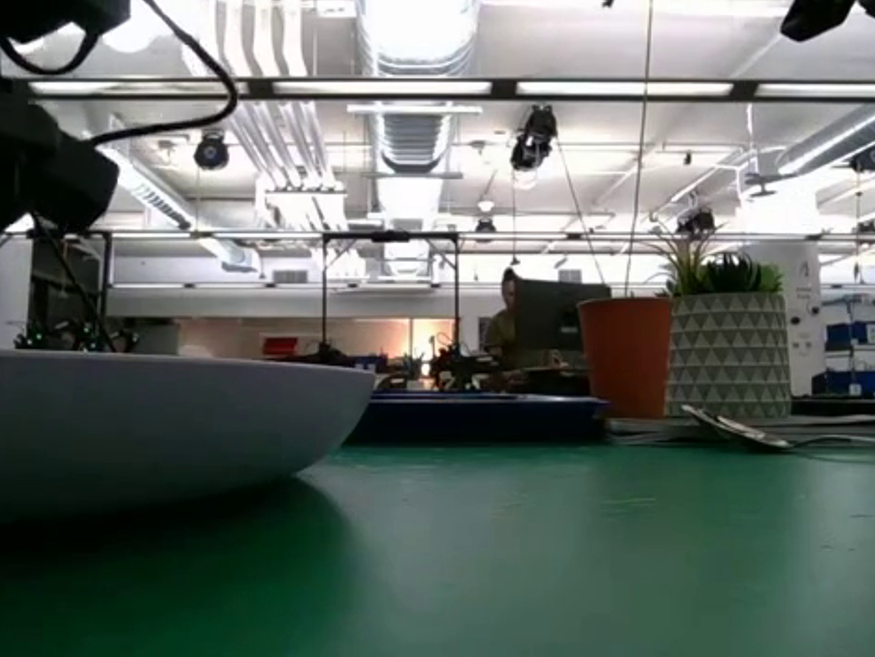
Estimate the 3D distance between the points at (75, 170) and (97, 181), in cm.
1.2
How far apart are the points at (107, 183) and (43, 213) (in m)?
0.05
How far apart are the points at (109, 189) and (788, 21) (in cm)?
49.8
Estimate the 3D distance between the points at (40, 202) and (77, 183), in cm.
3.2
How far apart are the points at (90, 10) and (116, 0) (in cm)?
1.3
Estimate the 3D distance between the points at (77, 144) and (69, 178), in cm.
2.1
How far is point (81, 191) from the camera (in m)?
0.32
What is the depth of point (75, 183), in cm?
32.1
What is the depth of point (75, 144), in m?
0.33
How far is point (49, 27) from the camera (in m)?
0.29
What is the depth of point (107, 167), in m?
0.34
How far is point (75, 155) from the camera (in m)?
0.32
